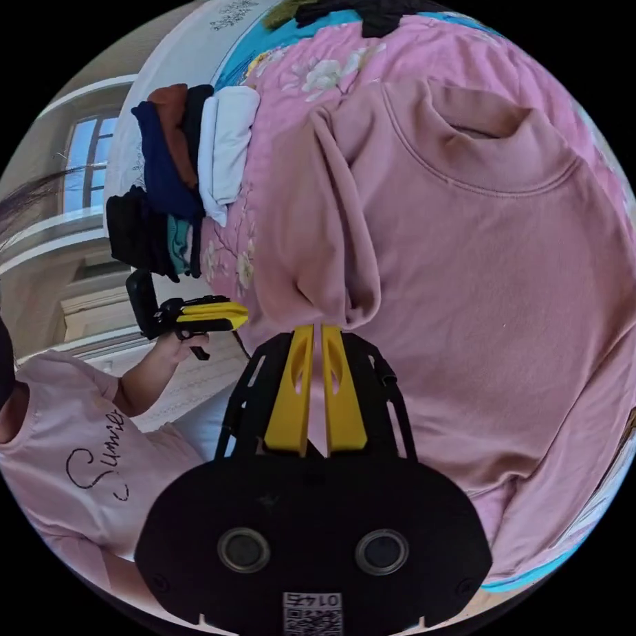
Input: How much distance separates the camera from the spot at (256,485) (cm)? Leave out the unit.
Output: 3.9
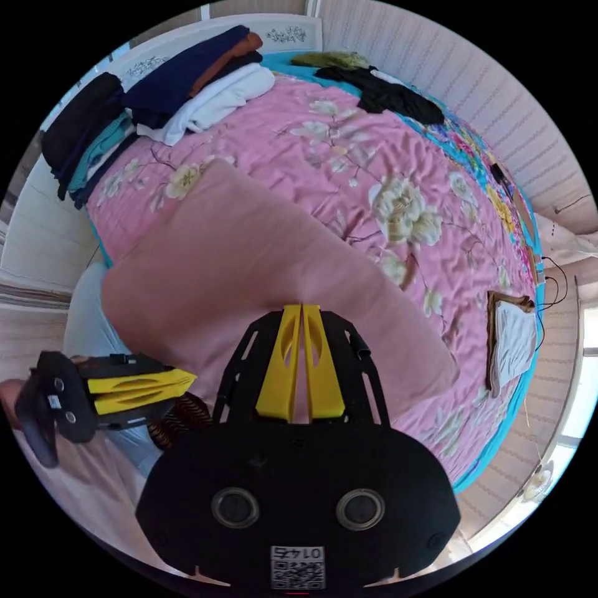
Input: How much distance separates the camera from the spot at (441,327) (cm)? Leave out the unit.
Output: 23.4
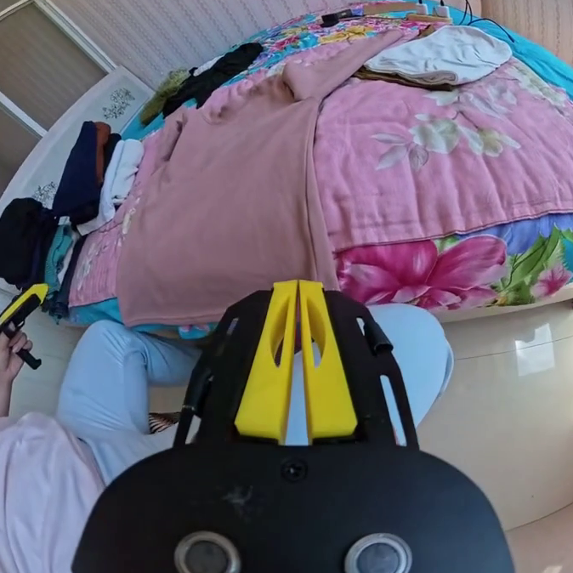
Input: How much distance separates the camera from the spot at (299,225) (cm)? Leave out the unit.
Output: 30.2
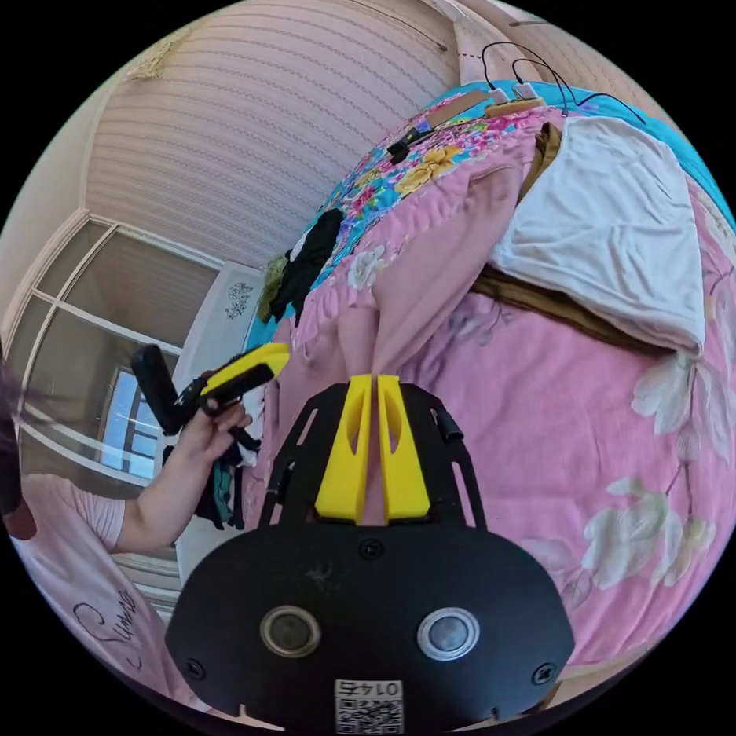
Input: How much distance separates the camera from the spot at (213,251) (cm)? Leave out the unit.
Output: 152.8
